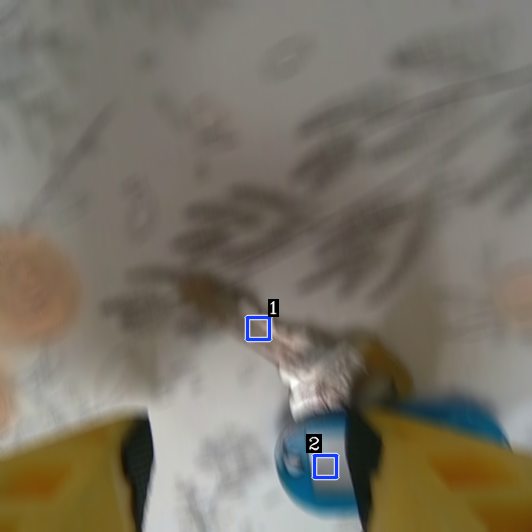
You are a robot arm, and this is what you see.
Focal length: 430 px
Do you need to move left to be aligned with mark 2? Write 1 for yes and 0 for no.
0

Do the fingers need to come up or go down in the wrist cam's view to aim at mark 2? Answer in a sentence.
In the wrist camera image, pointing straight at mark 2 requires the gripper to move down.

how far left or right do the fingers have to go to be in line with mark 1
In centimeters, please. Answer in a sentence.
The side offset from the fingertips to mark 1 works out to 0.2 centimetres to the right.

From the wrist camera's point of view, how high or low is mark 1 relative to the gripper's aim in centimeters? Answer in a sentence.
The vertical component of mark 1's offset from the gripper axis, in the wrist image, is 2.1 centimetres up.

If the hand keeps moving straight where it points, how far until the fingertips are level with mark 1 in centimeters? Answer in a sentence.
The along-axis distance from the fingertips to mark 1 works out to 0.8 centimetres.

